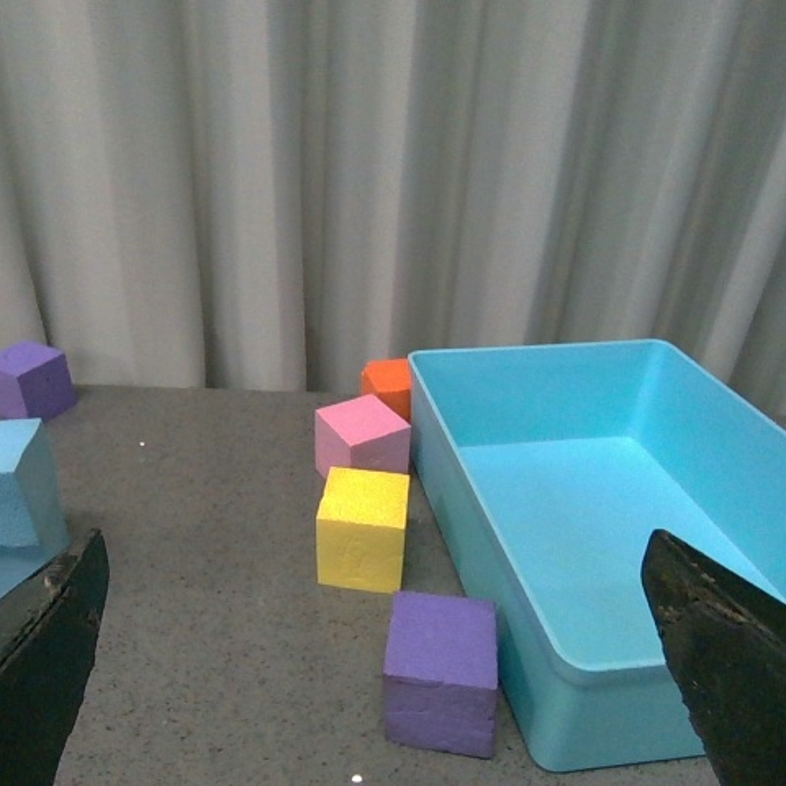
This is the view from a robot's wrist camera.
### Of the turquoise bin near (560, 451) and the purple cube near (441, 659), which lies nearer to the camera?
purple cube

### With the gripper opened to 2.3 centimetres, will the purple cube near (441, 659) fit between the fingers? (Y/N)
N

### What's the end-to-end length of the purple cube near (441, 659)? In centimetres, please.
8

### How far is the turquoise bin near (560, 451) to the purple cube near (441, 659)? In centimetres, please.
32

